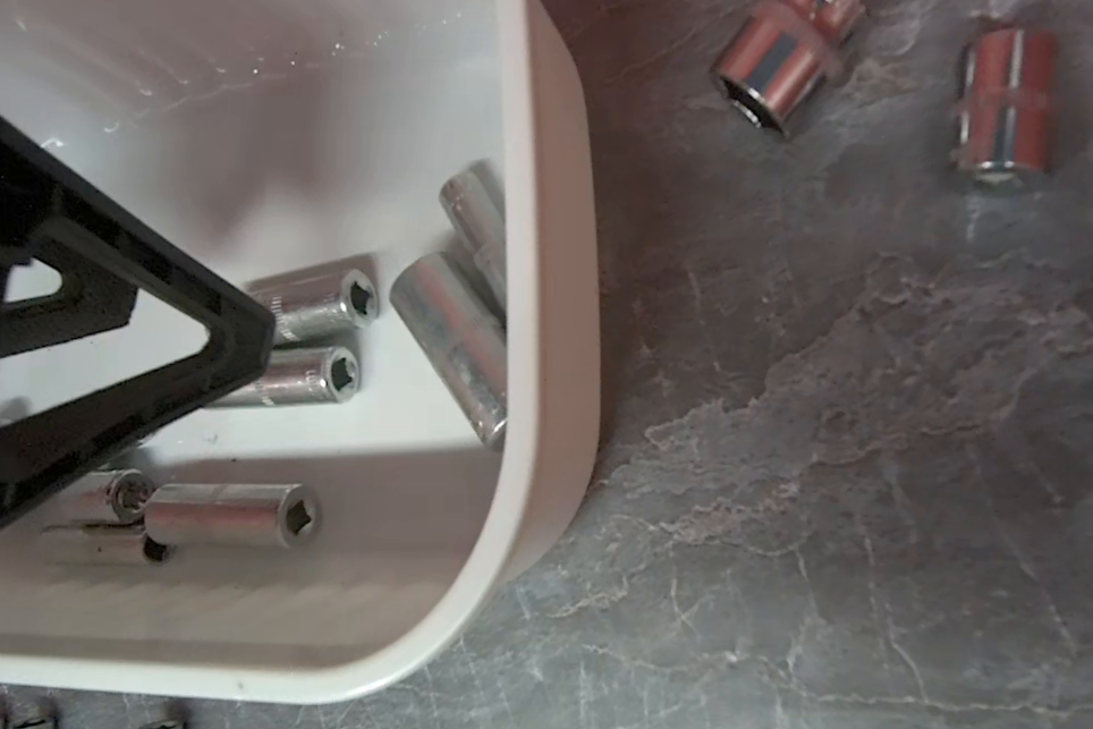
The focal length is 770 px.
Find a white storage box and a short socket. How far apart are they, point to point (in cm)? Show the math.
White storage box: pixel (253, 18), depth ≈ 20.7 cm
Short socket: pixel (781, 56), depth ≈ 16.0 cm
Difference in the image plane ≈ 13.6 cm
Depth difference = 20.7 - 16.0 = 4.7 cm
Total distance = sqrt(difference in the image plane^2 + depth difference^2) = sqrt(13.6^2 + 4.7^2) = 14.4 cm
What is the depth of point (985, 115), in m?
0.152
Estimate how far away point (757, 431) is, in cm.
17.9
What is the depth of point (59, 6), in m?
0.204
